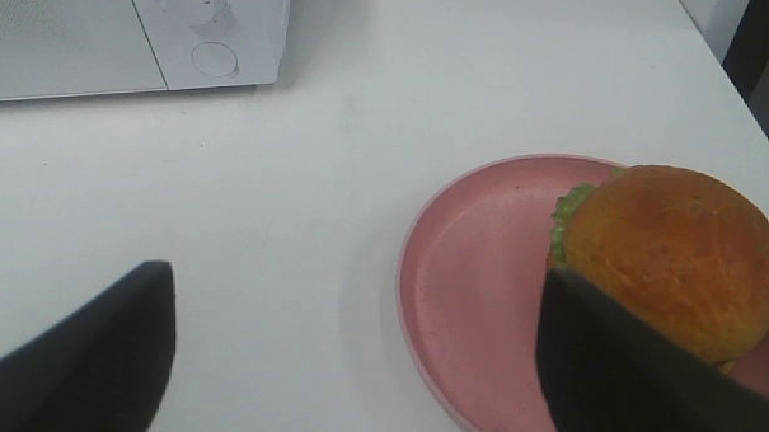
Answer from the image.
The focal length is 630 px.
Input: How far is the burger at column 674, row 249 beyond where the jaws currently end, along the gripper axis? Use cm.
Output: Only counting the approach direction, the burger at column 674, row 249 is forward of the fingertip plane by 14.5 cm.
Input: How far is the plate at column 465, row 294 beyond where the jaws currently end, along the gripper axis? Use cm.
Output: Only counting the approach direction, the plate at column 465, row 294 is forward of the fingertip plane by 23.1 cm.
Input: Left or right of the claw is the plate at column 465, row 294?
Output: The plate at column 465, row 294 is positioned to the gripper's right.
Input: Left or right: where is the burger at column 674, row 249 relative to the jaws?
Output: The burger at column 674, row 249 is positioned to the gripper's right.
